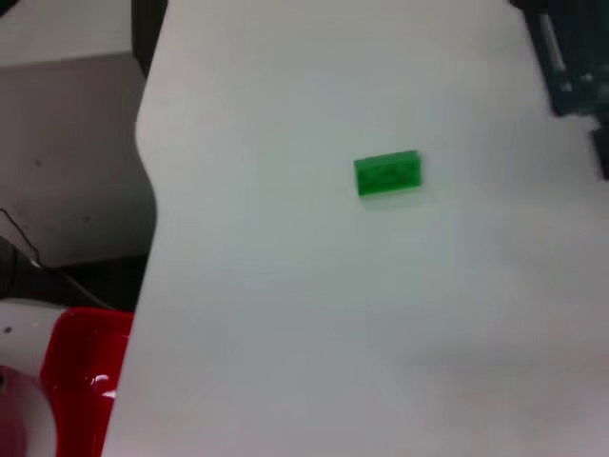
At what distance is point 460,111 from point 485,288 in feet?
0.308

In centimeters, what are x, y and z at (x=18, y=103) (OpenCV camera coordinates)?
(-31.0, -13.5, 61.9)

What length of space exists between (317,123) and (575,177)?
12.9 centimetres

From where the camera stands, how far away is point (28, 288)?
1.020 metres

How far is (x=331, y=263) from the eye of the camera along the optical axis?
0.888 feet

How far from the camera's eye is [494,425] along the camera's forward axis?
0.241m

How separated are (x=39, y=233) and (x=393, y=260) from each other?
76.2 centimetres

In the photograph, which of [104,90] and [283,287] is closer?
[283,287]

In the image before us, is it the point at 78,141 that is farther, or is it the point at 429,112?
the point at 78,141

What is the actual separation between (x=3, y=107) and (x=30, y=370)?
33.0 centimetres

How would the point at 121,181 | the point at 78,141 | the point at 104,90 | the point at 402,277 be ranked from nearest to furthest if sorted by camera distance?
the point at 402,277
the point at 104,90
the point at 78,141
the point at 121,181

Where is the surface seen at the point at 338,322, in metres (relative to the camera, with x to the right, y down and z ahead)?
(0.013, 0.041, 0.260)

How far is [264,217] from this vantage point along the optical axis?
11.08 inches

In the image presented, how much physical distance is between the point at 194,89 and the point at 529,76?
0.579ft

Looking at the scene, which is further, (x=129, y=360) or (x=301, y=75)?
(x=301, y=75)

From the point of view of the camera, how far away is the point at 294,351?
0.842ft

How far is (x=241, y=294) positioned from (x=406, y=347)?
7.9cm

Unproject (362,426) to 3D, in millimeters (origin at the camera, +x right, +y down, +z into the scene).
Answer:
(22, 82, 244)

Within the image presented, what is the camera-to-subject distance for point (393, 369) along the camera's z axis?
0.824 feet

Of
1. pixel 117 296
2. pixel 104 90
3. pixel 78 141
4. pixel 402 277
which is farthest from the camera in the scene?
pixel 117 296

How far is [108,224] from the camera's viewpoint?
87.4 cm

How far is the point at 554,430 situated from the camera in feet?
0.784

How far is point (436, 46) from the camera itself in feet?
1.025
